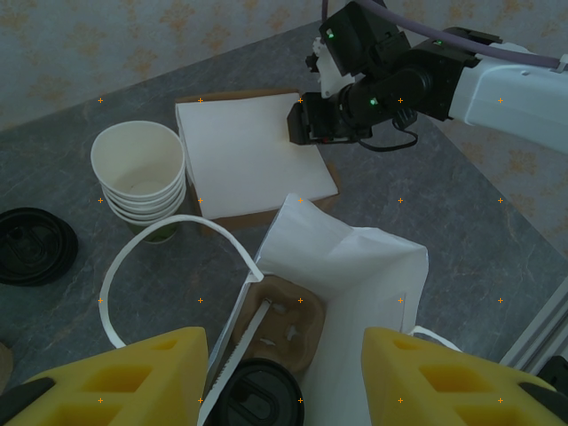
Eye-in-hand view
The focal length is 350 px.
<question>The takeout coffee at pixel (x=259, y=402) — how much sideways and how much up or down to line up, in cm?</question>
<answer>left: 2.3cm and down: 22.1cm</answer>
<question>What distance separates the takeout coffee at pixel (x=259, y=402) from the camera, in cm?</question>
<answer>31.7cm</answer>
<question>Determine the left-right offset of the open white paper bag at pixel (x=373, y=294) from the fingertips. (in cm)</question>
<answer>right: 8.0cm</answer>
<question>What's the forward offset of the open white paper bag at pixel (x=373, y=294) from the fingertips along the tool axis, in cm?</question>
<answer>18.4cm</answer>
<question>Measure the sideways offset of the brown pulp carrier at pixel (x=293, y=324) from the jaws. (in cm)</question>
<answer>right: 1.3cm</answer>
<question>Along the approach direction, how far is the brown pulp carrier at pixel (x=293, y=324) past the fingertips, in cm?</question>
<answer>28.7cm</answer>
